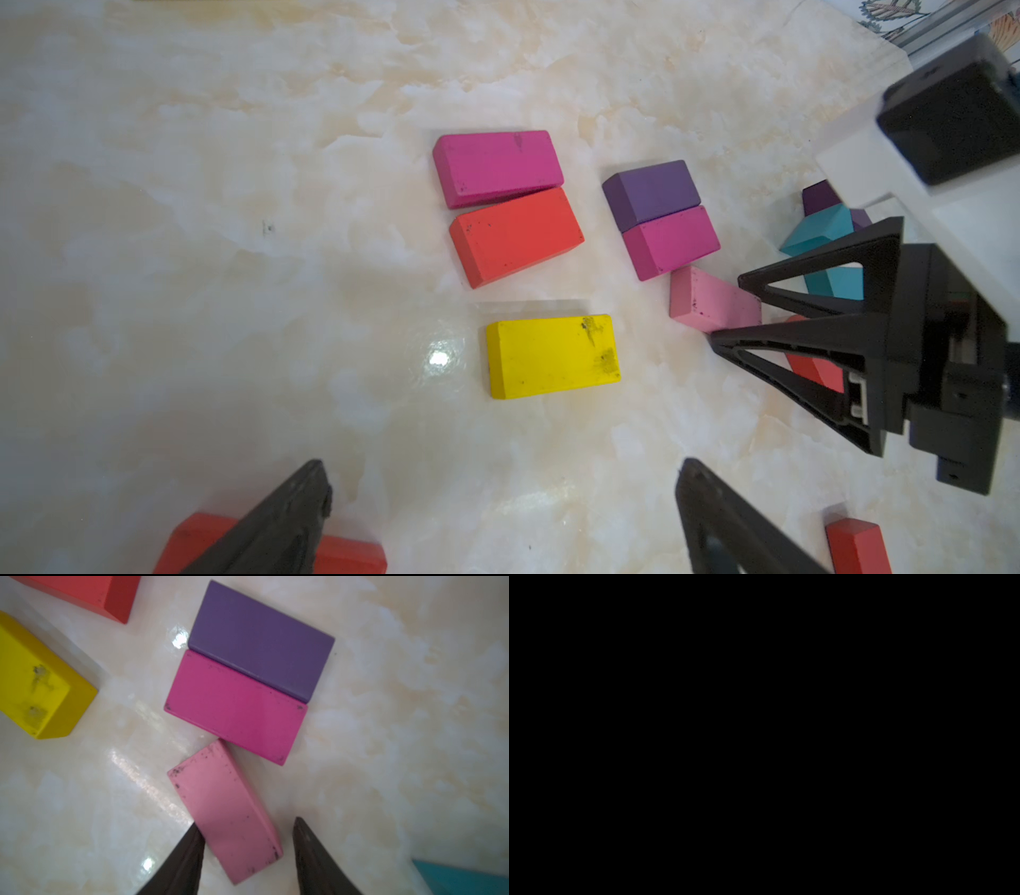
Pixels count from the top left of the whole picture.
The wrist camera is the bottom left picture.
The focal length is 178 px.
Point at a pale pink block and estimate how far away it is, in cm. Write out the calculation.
Pixel: (223, 805)
Edges: (193, 756), (262, 868)
Size in the image = √((262 - 193)² + (868 - 756)²) = 132 px
Real size ≈ 6.0 cm
Distance from the camera = focal length · real size / size in the image = 178 · 6.0 / 132 = 8.1 cm
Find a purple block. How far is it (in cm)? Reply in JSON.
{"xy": [261, 640], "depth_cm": 7.9}
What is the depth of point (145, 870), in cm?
10.0
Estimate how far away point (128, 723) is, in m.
0.096
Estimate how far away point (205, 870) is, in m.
0.100
